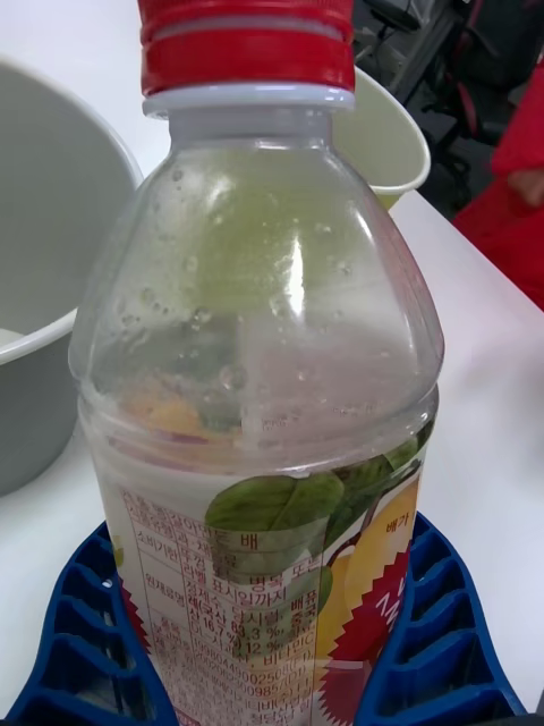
* **distance the green bin at <387, 142> to the gray bin at <47, 262>:** 31.8 centimeters
* **farther of the green bin at <387, 142> and the gray bin at <47, 262>:** The green bin
* **straight-line distance the spot at pixel <452, 533> to the spot at pixel <419, 58>:** 270.5 centimeters
